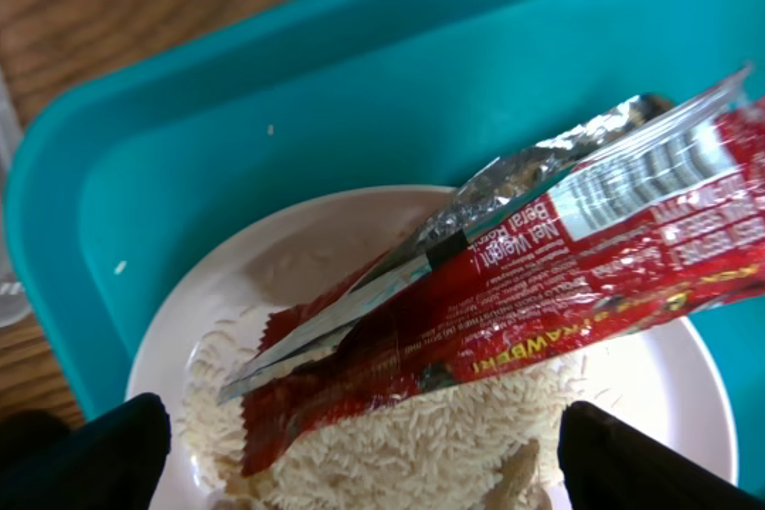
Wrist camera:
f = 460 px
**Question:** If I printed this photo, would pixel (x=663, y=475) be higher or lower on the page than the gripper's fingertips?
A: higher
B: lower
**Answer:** B: lower

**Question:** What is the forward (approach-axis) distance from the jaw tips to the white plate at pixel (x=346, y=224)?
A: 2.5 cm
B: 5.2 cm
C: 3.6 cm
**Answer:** B: 5.2 cm

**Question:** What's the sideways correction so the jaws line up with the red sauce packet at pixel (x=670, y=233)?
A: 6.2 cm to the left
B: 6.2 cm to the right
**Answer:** B: 6.2 cm to the right

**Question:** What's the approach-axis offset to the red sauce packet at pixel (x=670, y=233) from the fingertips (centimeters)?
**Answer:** 1.3 cm.

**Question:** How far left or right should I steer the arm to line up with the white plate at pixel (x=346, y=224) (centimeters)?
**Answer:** 0.5 cm to the left.

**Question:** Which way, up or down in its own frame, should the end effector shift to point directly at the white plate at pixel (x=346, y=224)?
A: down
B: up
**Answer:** B: up

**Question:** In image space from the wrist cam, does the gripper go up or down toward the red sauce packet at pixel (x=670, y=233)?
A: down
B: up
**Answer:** B: up

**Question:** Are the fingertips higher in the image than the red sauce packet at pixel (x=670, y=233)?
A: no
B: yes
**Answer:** A: no

